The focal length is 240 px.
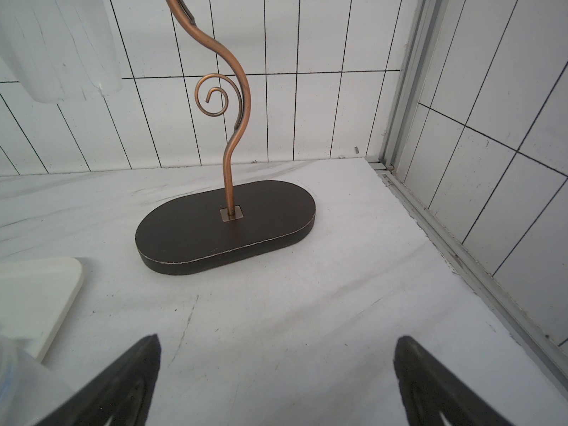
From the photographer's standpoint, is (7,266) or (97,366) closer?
(97,366)

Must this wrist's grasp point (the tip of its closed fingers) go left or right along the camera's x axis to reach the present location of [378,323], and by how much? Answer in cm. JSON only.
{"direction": "right", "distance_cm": 8.4}

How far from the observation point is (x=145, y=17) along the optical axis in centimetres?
33.4

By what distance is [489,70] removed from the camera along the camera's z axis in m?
0.30

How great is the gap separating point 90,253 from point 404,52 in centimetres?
53.8

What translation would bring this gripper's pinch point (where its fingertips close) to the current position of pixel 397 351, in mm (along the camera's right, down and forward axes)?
(47, 1, 1)

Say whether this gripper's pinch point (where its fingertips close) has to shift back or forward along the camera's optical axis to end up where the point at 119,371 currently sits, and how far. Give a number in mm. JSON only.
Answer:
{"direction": "back", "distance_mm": 23}

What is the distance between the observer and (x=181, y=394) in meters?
0.17

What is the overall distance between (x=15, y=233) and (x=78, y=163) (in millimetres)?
173

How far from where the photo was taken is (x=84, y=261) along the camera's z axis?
260mm

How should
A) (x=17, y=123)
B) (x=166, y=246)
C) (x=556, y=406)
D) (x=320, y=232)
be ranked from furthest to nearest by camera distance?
(x=17, y=123) → (x=320, y=232) → (x=166, y=246) → (x=556, y=406)

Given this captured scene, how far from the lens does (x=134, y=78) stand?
1.211 ft

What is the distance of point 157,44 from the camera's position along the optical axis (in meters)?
0.35

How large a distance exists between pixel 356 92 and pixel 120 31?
15.02 inches

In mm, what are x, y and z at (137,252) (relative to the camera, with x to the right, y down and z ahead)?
(-171, 44, 272)

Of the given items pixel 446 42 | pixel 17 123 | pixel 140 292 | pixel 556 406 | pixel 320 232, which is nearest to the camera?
pixel 556 406

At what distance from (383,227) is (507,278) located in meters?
0.15

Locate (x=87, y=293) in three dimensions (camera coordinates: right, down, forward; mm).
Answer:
(-194, 74, 228)

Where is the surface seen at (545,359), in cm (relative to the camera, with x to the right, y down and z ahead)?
(24.6, 12.8, 23.2)

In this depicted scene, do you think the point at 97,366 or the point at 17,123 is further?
the point at 17,123

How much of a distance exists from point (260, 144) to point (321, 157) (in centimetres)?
12.7

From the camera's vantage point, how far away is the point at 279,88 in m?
0.41

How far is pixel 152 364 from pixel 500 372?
240 millimetres

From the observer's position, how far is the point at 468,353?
19.4 centimetres

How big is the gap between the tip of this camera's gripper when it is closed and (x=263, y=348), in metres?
0.11

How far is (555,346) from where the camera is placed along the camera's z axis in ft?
0.81
